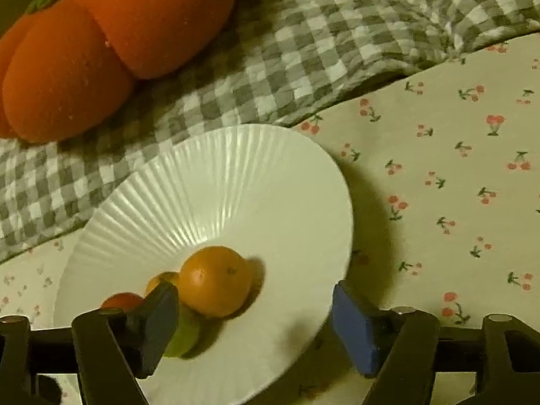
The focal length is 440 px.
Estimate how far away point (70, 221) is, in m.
0.39
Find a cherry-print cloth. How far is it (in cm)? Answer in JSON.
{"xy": [510, 183], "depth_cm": 23.1}
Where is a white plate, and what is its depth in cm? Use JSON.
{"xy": [260, 190], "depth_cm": 29.4}
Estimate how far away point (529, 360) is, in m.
0.07
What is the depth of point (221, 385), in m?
0.20
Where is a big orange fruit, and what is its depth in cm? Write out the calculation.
Location: (214, 282)
Edge pixels: (182, 264), (247, 297)
Size in the image = sqrt((247 - 182)^2 + (297 - 264)^2) = 73 px
Actual size: about 4.1 cm
Depth = focal length * actual size / size in the image = 440 * 4.1 / 73 = 24.7 cm
